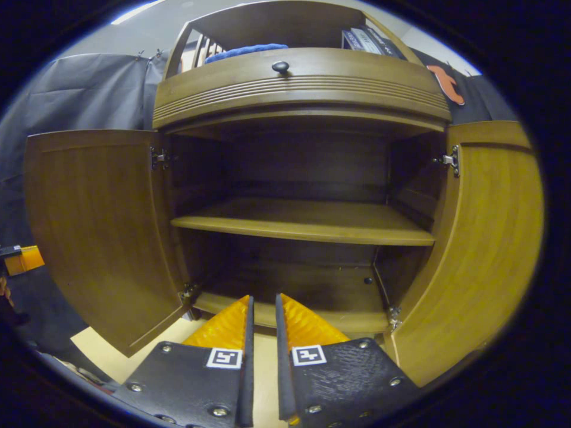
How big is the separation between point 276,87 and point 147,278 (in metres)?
0.43

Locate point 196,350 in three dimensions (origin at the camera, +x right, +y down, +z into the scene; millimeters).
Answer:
(-37, 71, 58)

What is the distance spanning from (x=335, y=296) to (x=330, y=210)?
0.997 ft

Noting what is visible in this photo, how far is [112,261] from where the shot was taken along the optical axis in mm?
201

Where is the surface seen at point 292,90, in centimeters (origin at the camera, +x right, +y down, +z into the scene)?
(1.8, -19.5, 21.5)

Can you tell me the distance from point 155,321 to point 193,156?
437mm

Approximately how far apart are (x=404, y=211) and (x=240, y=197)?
0.45 meters

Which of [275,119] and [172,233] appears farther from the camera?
[172,233]

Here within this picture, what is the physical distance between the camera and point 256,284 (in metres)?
0.55

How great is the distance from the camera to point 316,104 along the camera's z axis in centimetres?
22.1

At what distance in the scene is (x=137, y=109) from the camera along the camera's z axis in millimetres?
485

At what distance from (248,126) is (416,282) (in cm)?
48.5

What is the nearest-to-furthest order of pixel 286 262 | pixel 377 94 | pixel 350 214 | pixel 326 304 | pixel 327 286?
pixel 377 94 → pixel 350 214 → pixel 326 304 → pixel 327 286 → pixel 286 262

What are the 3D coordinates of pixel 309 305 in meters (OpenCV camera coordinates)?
(0.075, 0.286, 0.476)

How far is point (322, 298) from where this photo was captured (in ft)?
1.66

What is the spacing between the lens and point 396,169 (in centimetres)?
45.2

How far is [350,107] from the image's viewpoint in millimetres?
214

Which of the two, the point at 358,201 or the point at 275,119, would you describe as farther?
the point at 358,201

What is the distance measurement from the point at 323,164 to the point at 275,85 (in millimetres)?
318

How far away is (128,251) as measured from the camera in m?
0.24

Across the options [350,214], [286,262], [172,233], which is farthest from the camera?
[286,262]

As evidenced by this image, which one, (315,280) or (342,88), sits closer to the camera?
(342,88)

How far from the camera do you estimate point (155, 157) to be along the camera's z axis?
274mm
